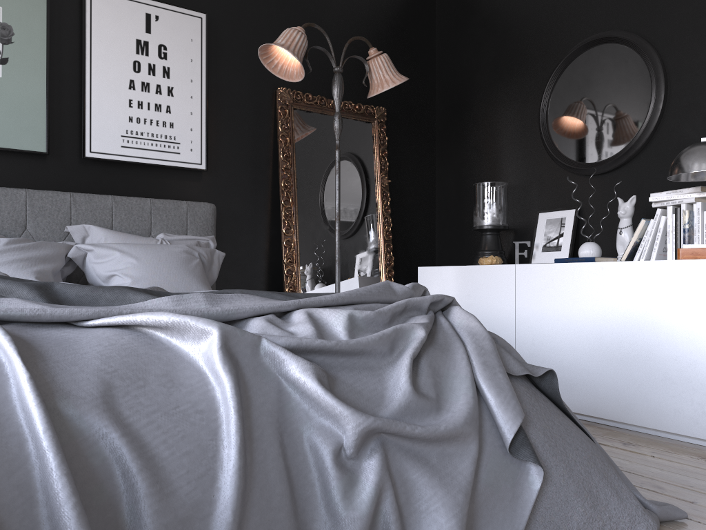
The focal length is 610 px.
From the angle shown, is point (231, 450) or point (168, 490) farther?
point (231, 450)

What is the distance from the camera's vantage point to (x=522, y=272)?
3732mm

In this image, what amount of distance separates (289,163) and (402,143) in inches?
46.5

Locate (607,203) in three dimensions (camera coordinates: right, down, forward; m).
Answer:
(1.66, -0.48, 3.99)

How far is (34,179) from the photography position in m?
3.59

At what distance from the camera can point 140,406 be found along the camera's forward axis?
1262 mm

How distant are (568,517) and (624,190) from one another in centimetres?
276

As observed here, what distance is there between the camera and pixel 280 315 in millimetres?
1848

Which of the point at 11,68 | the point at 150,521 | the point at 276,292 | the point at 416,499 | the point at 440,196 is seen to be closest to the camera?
the point at 150,521

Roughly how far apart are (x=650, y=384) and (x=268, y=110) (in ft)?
10.1

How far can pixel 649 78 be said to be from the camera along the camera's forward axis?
3.72 meters

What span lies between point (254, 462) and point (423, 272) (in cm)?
330

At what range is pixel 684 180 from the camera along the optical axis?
312cm

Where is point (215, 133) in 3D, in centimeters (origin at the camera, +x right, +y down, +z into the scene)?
(-95, -99, 422)

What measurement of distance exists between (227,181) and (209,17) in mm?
1119

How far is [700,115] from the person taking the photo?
350 cm

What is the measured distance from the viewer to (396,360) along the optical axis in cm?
167

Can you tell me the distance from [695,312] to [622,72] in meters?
1.77

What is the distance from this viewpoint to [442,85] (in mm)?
5287

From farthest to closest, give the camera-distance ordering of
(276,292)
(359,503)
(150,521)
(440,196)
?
(440,196) → (276,292) → (359,503) → (150,521)

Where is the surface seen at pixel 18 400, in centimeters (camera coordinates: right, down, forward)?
(-63, 23, 115)

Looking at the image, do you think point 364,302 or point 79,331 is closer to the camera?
point 79,331

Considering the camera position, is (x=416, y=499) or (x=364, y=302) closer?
(x=416, y=499)
